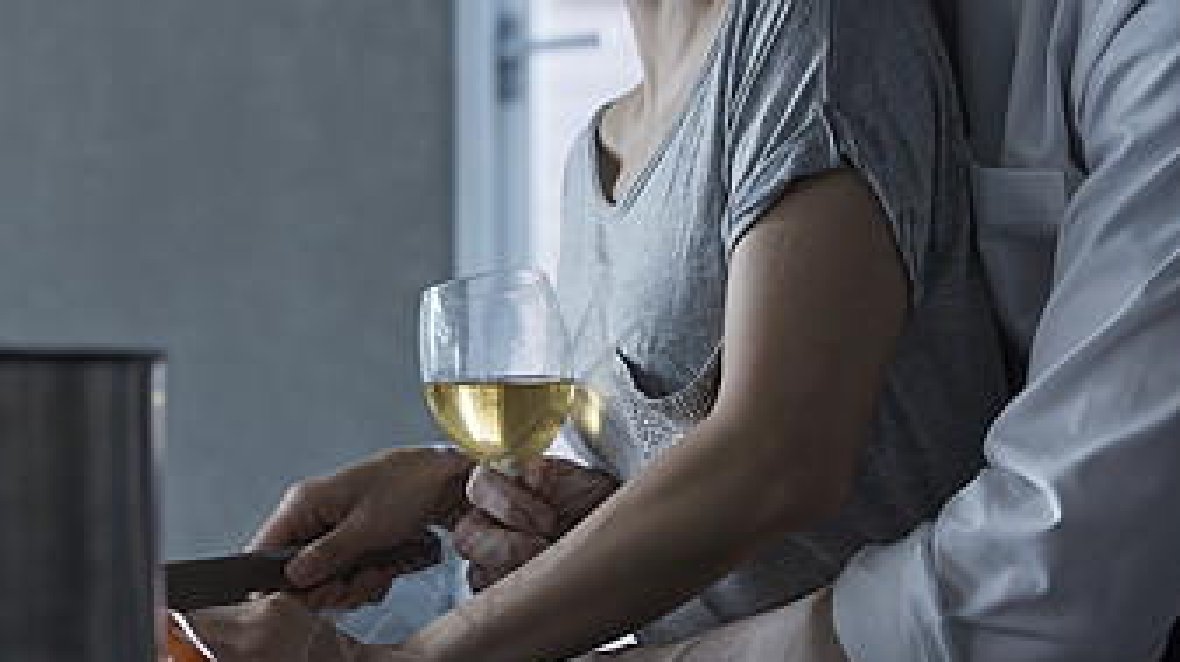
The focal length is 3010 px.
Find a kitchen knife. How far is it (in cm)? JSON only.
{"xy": [271, 572], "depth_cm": 205.1}
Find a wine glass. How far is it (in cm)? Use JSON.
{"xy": [495, 366], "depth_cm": 197.9}
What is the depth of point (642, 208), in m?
1.965
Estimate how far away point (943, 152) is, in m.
1.868
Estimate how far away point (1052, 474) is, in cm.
174.9
